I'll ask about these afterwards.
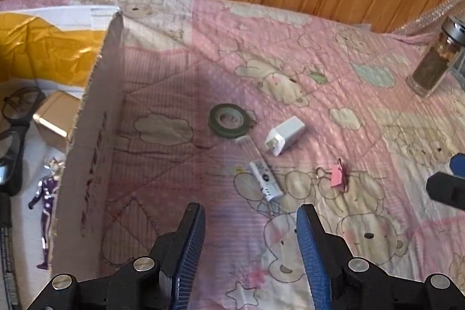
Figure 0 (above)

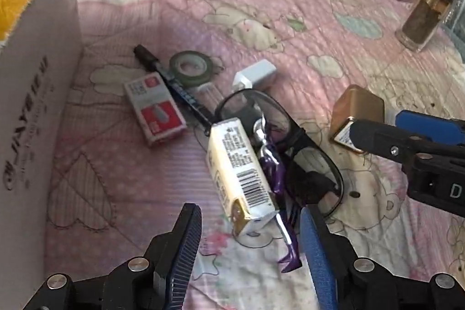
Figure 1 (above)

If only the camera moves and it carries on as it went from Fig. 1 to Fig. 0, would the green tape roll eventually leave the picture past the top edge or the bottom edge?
the bottom edge
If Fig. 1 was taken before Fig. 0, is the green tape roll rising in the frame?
no
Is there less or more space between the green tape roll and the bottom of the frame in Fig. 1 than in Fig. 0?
more
